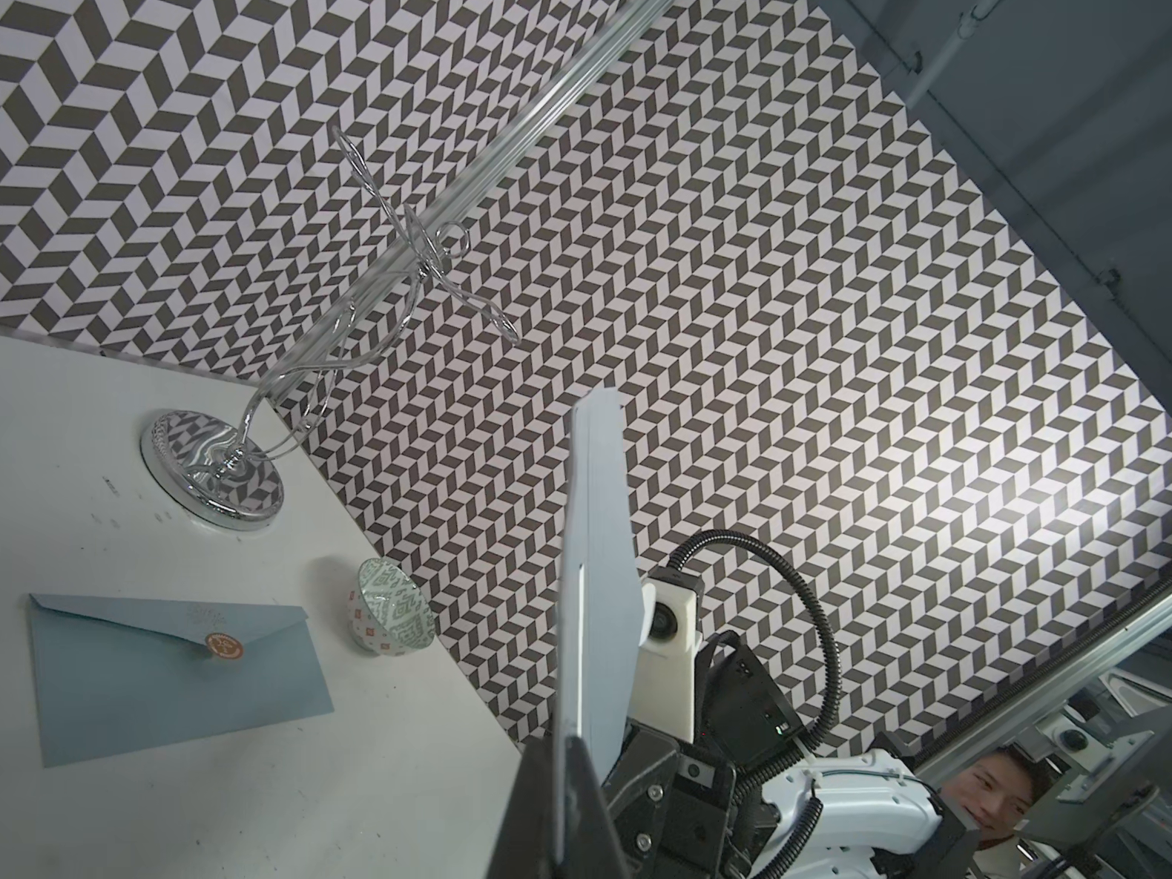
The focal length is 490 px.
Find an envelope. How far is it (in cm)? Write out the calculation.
Pixel: (153, 673)
Edges: (162, 600), (188, 739)
Apparent size = √((188 - 162)² + (739 - 600)²) = 141 px
Physical size ≈ 10.7 cm
Depth = focal length · physical size / apparent size = 490 · 10.7 / 141 = 37.2 cm
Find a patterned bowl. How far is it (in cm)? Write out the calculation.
Pixel: (394, 630)
Edges: (374, 558), (401, 654)
Apparent size = √((401 - 374)² + (654 - 558)²) = 100 px
Physical size ≈ 11.7 cm
Depth = focal length · physical size / apparent size = 490 · 11.7 / 100 = 57.3 cm
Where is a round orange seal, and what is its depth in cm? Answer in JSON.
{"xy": [227, 648], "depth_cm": 41.9}
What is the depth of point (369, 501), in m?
0.807
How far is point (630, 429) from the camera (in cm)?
73.7
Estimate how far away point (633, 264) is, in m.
0.731
